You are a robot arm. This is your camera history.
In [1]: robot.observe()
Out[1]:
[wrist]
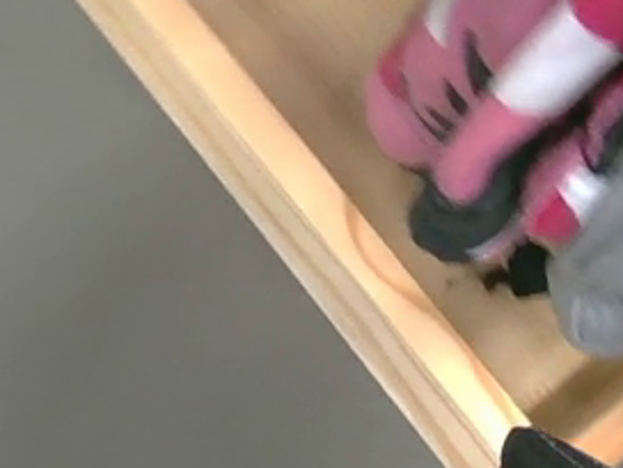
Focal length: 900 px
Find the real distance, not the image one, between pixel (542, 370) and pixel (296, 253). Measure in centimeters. 10.8 centimetres
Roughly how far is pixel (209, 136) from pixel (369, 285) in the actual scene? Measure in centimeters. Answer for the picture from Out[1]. 8.9 centimetres
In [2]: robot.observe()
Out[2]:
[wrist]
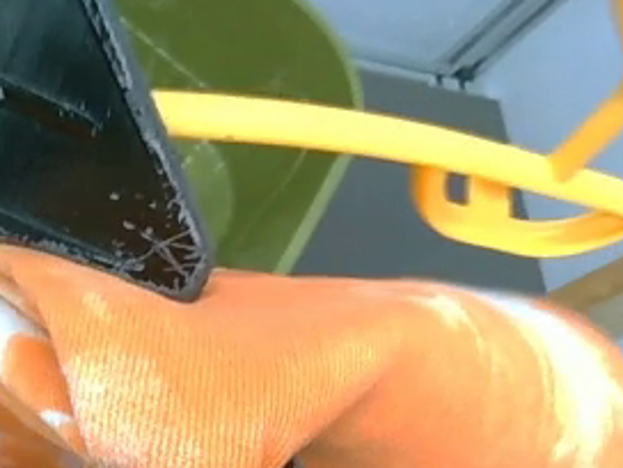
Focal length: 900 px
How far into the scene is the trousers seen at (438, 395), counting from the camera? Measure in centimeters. 15.2 centimetres
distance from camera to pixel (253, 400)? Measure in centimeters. 12.0 centimetres
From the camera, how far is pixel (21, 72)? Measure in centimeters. 14.8 centimetres
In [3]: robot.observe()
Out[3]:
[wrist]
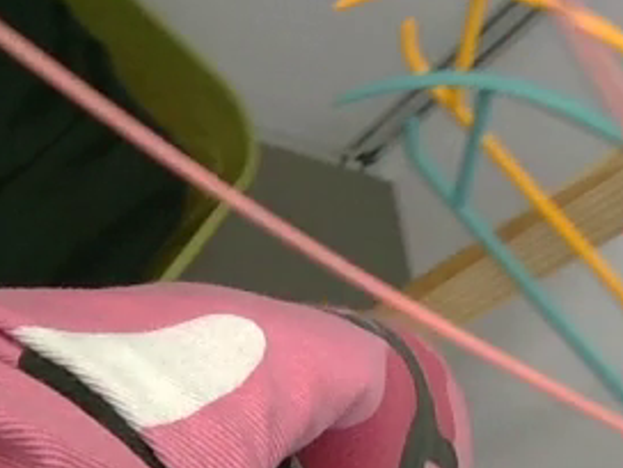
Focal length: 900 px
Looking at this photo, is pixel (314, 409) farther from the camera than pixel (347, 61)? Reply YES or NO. NO
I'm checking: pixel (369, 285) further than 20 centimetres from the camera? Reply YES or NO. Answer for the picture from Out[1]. YES
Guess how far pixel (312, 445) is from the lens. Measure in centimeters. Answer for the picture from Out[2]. 13.9 centimetres
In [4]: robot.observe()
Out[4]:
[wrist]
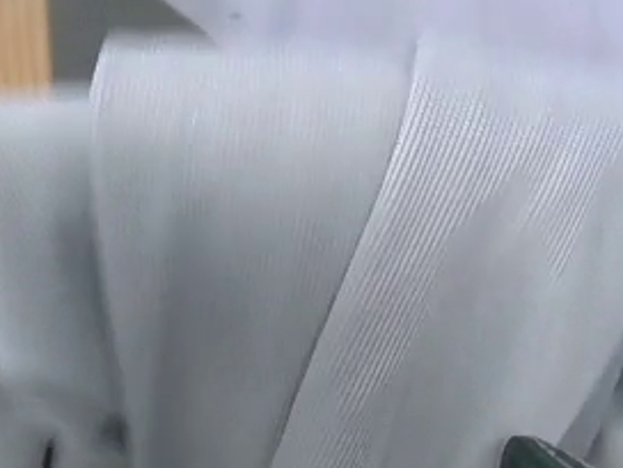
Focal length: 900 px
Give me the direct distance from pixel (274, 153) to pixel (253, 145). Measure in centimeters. 0.3 centimetres
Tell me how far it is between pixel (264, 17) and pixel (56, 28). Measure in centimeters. 19.4 centimetres
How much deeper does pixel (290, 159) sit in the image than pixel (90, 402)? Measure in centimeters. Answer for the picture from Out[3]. 89.6 centimetres
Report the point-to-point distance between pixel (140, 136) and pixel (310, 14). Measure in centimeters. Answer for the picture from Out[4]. 63.9 centimetres
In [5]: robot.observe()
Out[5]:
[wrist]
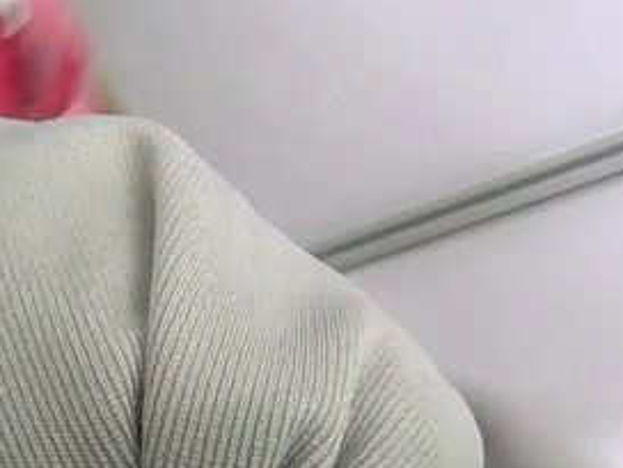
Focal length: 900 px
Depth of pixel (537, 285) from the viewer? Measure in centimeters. 79.8 centimetres
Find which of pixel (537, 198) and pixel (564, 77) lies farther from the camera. pixel (537, 198)
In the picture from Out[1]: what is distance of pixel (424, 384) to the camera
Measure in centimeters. 31.2 centimetres
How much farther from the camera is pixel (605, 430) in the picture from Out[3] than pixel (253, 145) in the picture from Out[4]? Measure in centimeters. 63.9 centimetres
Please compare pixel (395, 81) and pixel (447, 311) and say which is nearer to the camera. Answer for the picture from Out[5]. pixel (395, 81)
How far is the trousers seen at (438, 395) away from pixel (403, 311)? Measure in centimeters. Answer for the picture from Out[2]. 1.6 centimetres
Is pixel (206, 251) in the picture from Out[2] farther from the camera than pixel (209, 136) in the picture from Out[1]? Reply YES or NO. NO
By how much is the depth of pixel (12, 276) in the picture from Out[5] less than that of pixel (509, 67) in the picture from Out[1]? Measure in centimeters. 9.8 centimetres
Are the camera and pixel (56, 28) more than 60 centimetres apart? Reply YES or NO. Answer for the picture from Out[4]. YES
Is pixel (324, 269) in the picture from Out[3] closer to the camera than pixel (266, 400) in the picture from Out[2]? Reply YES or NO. NO
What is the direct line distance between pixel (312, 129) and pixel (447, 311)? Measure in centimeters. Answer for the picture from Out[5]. 22.7 centimetres
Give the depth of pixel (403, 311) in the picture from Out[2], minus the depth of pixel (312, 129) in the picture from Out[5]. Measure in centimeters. -56.8 centimetres
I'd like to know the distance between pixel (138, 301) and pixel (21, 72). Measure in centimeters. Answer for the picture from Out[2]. 4.5 centimetres
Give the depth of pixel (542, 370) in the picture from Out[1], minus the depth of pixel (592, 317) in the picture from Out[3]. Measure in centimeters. -46.0 centimetres
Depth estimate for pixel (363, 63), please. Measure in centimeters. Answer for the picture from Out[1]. 39.4 centimetres
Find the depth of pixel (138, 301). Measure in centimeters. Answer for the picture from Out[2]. 13.3 centimetres
